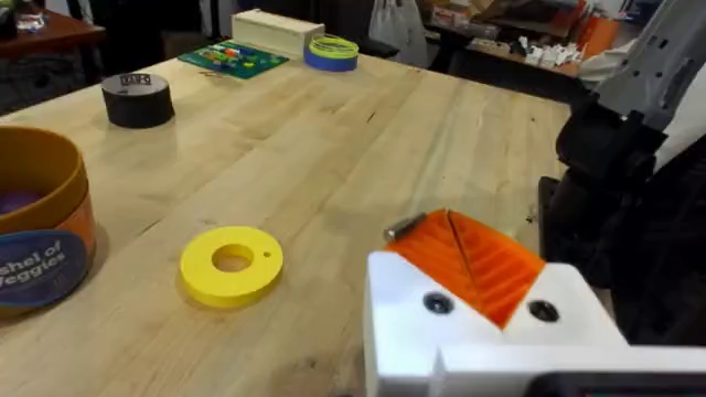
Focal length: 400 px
[INFO] the yellow disc seen at (222, 288)_width (mm): 86
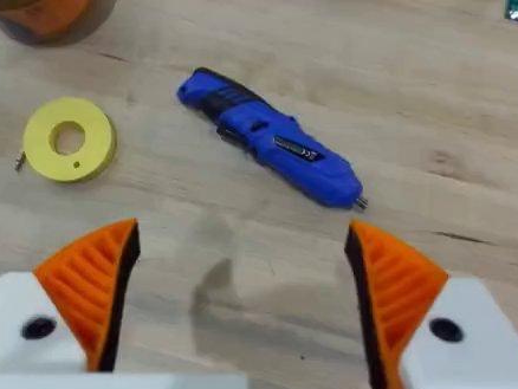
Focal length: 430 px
[INFO] the smooth yellow plastic disc seen at (62, 167)_width (mm): 92
